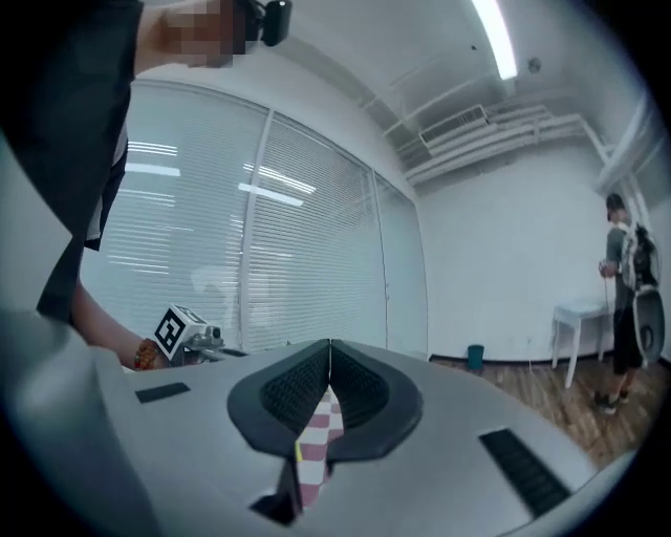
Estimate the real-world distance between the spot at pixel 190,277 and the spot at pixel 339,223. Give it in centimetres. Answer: 90.5 cm
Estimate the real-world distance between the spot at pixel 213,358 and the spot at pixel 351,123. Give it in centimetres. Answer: 215.5 cm
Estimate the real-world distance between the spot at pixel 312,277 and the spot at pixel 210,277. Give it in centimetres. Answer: 51.2 cm
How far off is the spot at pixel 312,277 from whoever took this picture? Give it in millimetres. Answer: 886 mm
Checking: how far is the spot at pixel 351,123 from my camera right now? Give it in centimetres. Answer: 143.6 cm
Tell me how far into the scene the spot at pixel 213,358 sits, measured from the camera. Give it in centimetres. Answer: 16.6 cm
